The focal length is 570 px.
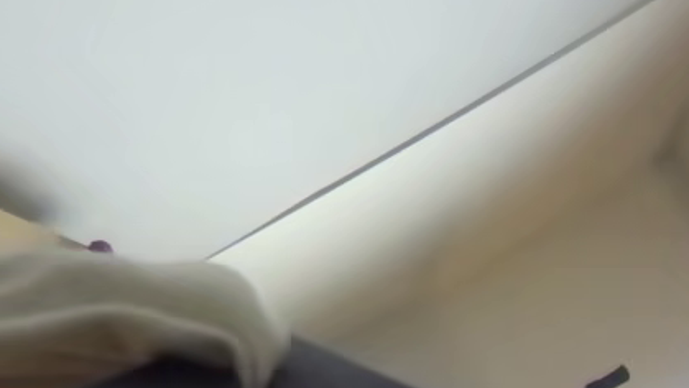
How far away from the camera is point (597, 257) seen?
178.0 cm

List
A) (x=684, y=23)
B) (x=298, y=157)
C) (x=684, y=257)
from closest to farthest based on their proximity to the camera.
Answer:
(x=298, y=157) < (x=684, y=23) < (x=684, y=257)

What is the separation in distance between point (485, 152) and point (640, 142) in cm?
74.4

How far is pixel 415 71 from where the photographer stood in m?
0.873

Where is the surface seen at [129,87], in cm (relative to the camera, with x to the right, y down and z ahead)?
(-26.3, -13.3, 65.6)

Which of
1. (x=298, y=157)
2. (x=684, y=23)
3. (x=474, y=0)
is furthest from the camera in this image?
(x=684, y=23)

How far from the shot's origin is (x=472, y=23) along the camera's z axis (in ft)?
2.720

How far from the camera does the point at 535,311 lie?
1.784 metres

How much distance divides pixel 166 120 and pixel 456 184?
0.740 m

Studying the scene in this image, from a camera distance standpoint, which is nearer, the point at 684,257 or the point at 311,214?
the point at 311,214

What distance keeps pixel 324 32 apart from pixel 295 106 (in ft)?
0.464

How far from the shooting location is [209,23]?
2.066 ft

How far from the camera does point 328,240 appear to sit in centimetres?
124.9

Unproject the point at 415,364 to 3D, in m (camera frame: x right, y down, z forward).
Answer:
(0.248, 0.566, 1.840)

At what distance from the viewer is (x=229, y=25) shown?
25.39 inches

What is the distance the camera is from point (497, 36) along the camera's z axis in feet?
2.894

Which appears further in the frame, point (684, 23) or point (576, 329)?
point (576, 329)

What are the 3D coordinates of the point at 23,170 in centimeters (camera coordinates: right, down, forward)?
(-43.3, -3.3, 68.4)

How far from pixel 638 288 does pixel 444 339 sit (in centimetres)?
69.5

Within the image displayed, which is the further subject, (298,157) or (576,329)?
(576,329)

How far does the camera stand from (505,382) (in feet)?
5.734

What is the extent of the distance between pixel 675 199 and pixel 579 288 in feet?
1.553

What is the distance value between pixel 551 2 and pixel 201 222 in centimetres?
71.8
